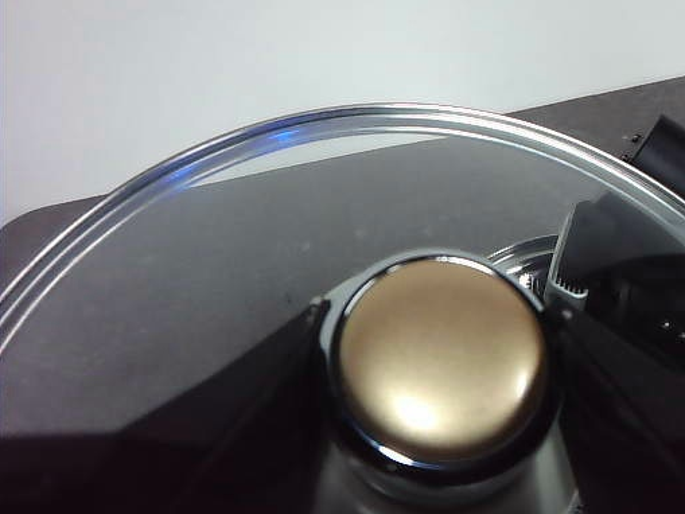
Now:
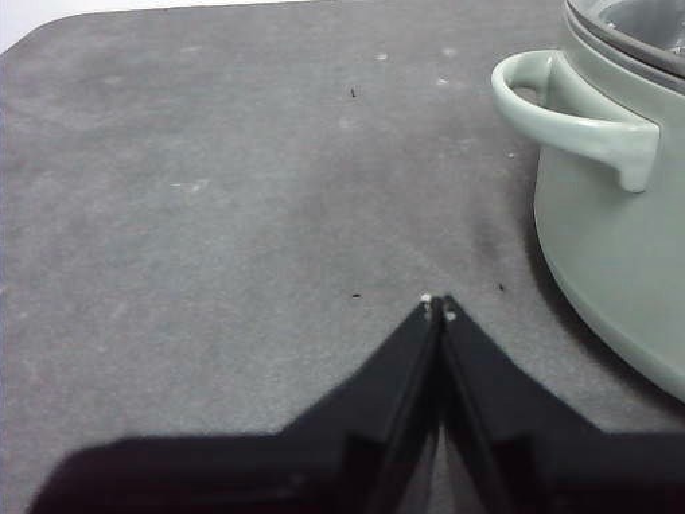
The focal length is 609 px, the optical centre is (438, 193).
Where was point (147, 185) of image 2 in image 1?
hidden
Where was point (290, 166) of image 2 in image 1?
hidden
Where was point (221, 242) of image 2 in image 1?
hidden
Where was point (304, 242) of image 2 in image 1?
hidden
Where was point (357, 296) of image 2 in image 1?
out of view
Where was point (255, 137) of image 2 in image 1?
hidden
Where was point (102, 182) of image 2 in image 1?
hidden
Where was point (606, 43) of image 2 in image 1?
hidden
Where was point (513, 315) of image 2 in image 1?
out of view
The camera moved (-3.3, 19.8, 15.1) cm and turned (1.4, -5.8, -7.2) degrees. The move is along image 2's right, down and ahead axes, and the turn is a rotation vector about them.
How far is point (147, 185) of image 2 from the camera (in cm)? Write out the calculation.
In image 1: hidden, so can't triangulate
Depth ≈ 39.2 cm
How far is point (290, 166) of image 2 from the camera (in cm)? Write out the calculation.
In image 1: hidden, so can't triangulate
Depth ≈ 40.9 cm
